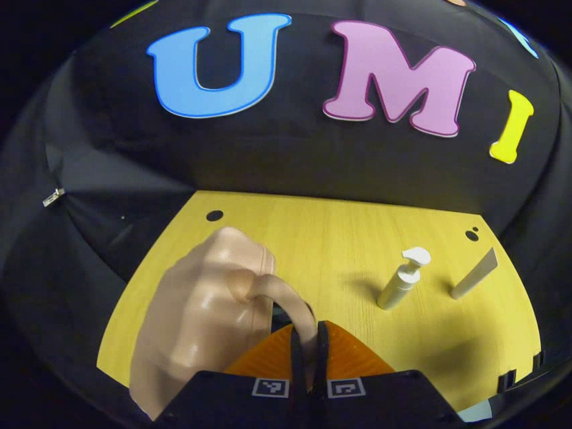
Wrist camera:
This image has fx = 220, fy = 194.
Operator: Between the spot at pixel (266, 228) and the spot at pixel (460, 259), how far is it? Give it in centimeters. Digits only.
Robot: 57.2
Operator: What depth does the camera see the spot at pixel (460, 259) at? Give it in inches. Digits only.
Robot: 18.2
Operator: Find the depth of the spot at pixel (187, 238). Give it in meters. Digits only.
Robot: 0.588
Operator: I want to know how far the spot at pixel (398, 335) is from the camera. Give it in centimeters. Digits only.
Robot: 32.7
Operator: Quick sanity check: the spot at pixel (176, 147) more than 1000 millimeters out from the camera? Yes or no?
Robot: No
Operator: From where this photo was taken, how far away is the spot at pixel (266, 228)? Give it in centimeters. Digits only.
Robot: 59.8
